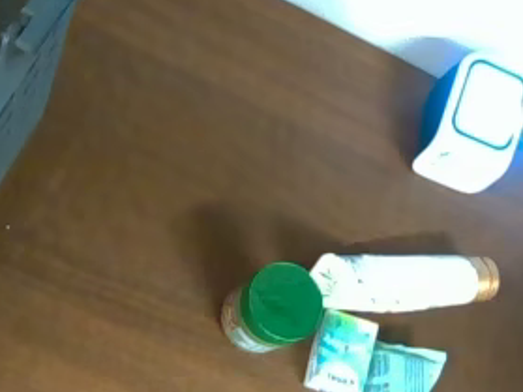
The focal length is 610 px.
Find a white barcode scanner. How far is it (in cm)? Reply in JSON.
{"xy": [473, 120], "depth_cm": 63.9}
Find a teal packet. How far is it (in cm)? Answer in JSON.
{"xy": [343, 344], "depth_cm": 56.0}
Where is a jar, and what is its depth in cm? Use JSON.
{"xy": [272, 308], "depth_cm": 50.1}
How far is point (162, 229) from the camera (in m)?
0.585
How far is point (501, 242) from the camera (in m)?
0.687
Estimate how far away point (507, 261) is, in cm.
68.2
